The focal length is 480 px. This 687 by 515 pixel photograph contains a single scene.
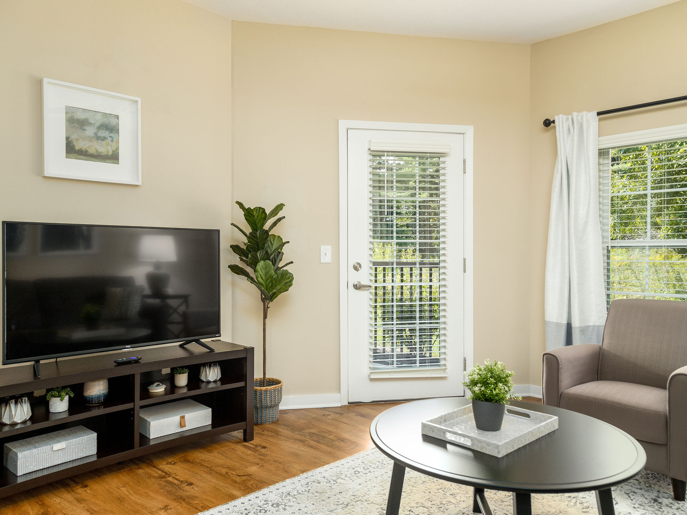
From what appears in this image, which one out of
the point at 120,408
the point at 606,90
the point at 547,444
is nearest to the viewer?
the point at 547,444

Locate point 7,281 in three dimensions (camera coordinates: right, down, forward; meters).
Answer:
(-1.50, 0.11, 2.15)

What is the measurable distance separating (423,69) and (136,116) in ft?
6.92

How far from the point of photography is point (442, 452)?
157 cm

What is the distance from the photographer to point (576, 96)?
3.66m

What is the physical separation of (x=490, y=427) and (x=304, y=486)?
101 centimetres

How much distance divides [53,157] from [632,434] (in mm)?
3180

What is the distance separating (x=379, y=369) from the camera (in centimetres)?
359

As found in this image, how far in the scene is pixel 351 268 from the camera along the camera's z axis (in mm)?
3580

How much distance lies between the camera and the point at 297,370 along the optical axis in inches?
138

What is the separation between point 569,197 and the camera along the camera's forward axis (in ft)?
11.7

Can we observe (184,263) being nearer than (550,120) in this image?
Yes

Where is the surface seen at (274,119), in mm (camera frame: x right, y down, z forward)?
(-500, -997, 3484)

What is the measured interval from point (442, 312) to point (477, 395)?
2006mm

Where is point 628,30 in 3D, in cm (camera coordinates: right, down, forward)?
(201, -160, 340)

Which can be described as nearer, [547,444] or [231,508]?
[547,444]

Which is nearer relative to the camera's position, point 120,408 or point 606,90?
point 120,408

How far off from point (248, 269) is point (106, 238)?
113 centimetres

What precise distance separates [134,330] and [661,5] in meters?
3.90

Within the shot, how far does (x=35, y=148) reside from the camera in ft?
8.28

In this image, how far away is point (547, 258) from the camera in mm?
3637

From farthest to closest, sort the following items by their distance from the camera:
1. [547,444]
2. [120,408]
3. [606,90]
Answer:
[606,90], [120,408], [547,444]

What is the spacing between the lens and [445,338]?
3.68m
